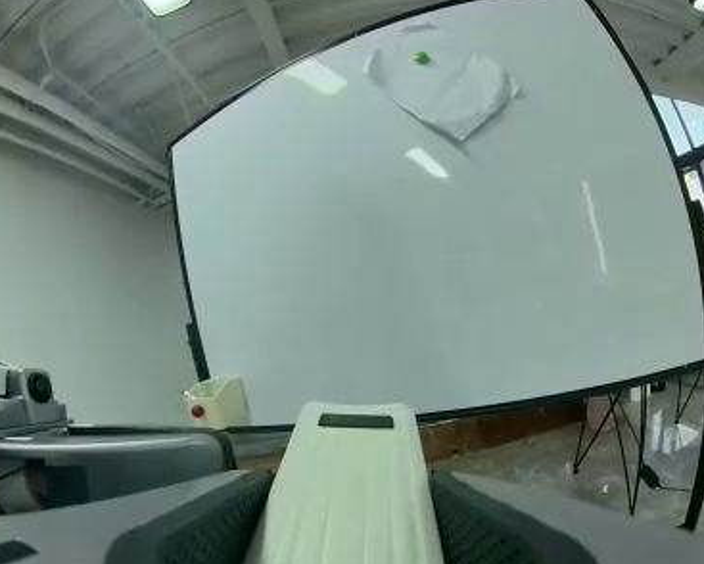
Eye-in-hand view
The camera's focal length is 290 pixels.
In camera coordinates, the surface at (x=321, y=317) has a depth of sixty-three centimetres.
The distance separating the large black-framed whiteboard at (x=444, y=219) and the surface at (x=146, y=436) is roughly fifty-five centimetres.
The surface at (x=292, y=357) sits sixty-five centimetres from the camera.
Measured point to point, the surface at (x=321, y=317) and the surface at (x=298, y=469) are fifty-four centimetres apart.
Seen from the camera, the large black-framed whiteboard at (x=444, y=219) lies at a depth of fifty-four centimetres.
